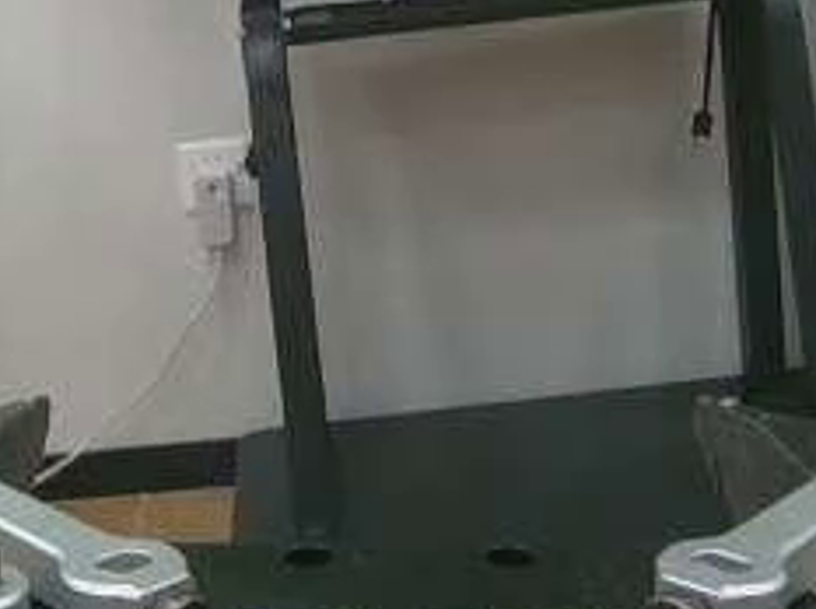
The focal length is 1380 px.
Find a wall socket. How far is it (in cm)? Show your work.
Location: (211, 169)
Endpoints: (209, 143), (224, 247)
Apparent span = sqrt((224 - 209)^2 + (247 - 143)^2) = 105 px
Actual span ≈ 12.5 cm
Depth = focal length * actual span / apparent span = 1380 * 12.5 / 105 = 164.3 cm
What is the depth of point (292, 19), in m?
1.411
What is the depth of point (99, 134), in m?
1.641
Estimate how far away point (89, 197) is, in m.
1.653
